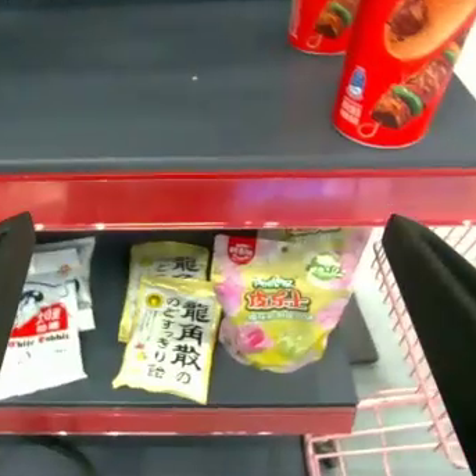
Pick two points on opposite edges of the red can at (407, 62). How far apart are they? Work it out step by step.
Real size ≈ 6.7 cm
Edges: (351, 38), (449, 81)
Apparent size = √((449 - 351)² + (81 - 38)²) = 107 px
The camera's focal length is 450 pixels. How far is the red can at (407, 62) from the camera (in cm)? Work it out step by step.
Depth = focal length × real size / apparent size = 450 × 6.7 / 107 = 28.2 cm
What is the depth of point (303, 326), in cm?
60.7
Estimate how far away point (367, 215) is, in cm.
32.3
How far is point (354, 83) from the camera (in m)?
0.292
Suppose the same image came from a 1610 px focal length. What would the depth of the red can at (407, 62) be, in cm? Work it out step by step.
Depth = focal length × real size / apparent size = 1610 × 6.7 / 107 = 100.8 cm
